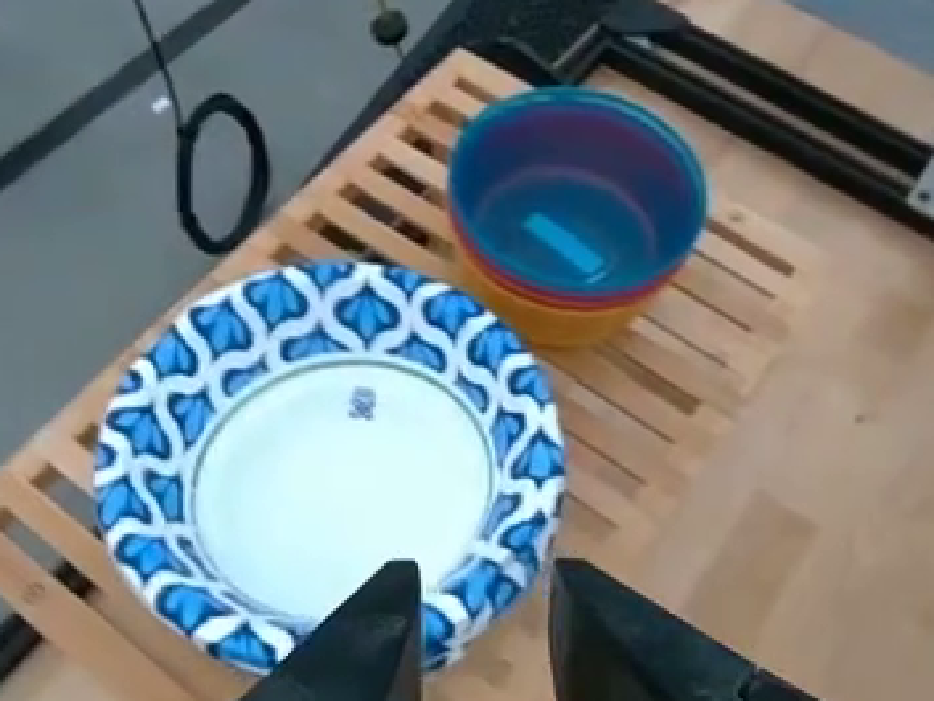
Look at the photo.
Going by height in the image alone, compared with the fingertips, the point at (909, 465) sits higher.
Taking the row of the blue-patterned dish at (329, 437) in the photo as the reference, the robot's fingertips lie below it.
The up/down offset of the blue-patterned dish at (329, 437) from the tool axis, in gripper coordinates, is 8.0 centimetres down.
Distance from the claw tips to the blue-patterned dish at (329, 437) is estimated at 29.9 centimetres.
